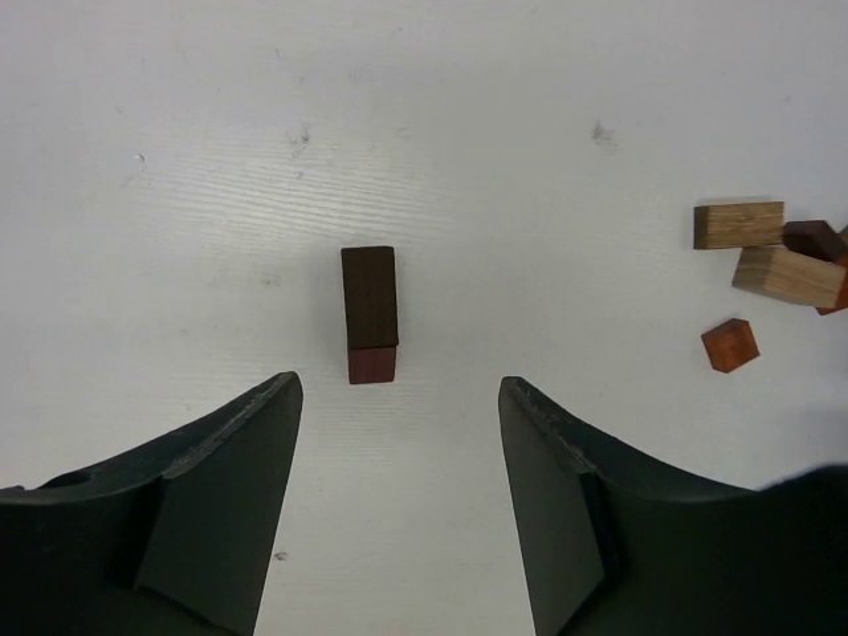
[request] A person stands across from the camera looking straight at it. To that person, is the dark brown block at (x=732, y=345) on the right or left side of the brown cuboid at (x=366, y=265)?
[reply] Left.
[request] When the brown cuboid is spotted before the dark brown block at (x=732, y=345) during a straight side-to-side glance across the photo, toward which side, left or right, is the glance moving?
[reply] Right.
